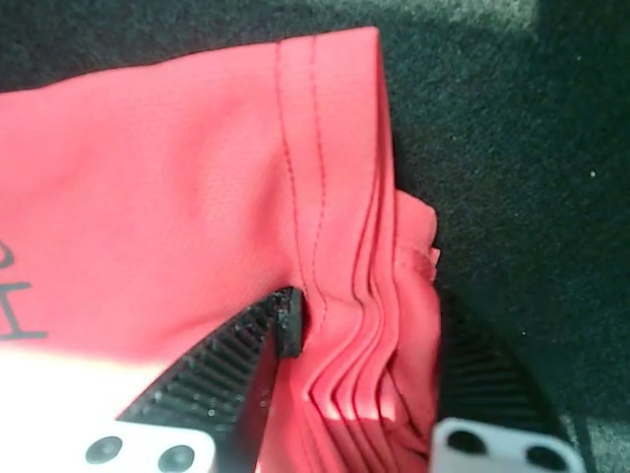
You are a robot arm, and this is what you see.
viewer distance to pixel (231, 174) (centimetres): 11.9
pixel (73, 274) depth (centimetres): 13.6
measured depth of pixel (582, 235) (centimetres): 12.0
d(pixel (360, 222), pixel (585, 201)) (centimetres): 5.9
